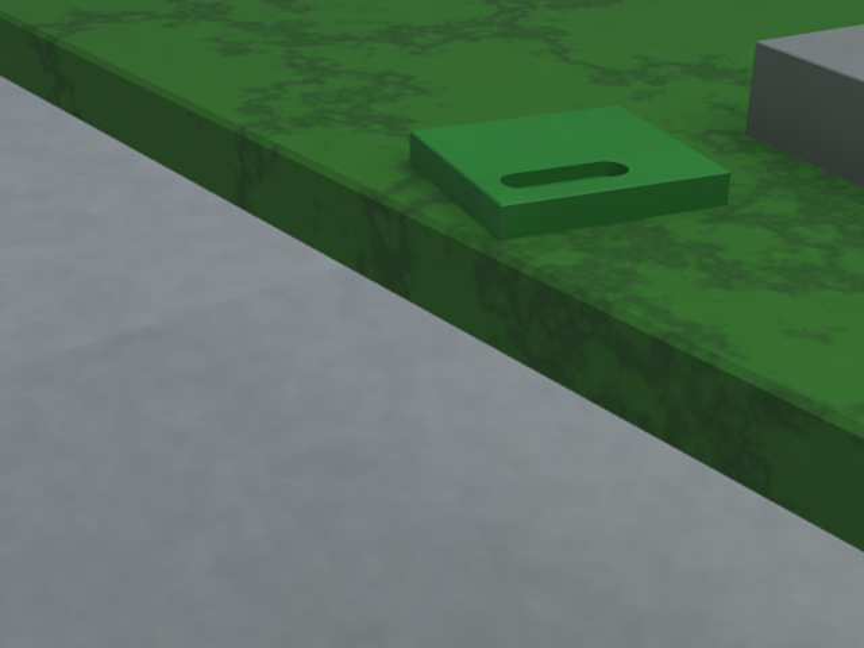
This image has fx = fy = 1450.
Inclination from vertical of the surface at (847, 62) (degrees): 90°
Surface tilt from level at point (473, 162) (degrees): 0°
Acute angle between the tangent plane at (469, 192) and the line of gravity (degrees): 0°
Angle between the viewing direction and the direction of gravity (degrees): 63°
